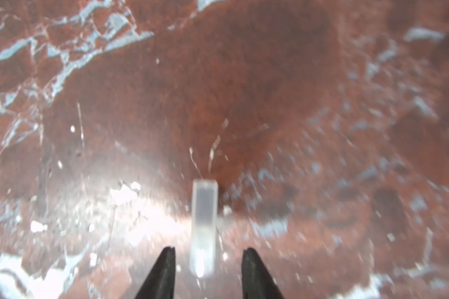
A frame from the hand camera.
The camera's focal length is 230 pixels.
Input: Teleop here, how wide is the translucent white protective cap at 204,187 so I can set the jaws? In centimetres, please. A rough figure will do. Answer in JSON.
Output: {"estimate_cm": 1}
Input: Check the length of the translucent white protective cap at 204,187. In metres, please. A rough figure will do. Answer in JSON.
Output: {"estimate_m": 0.05}
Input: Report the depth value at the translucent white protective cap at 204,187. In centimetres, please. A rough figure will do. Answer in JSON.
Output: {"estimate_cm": 11}
